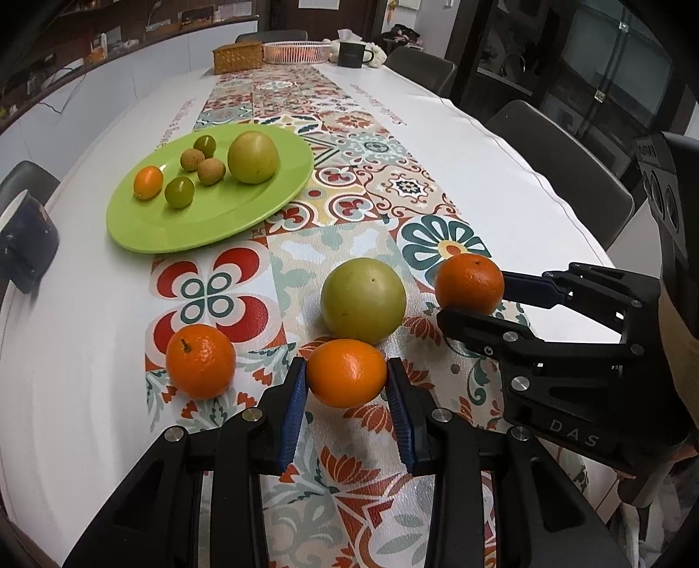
What's the camera's distance to the large green fruit @ x=364, y=299?
A. 3.6 inches
B. 5.3 inches
=> B. 5.3 inches
Tell me if the smooth orange @ x=346, y=372 is nearer to the camera than 2.9 inches.
A. Yes
B. No
=> B. No
How far does the stemmed tangerine @ x=200, y=361 lie from the point of view of this shot?
A. 1.1 inches
B. 1.7 inches
C. 2.8 inches
D. 4.4 inches
=> D. 4.4 inches
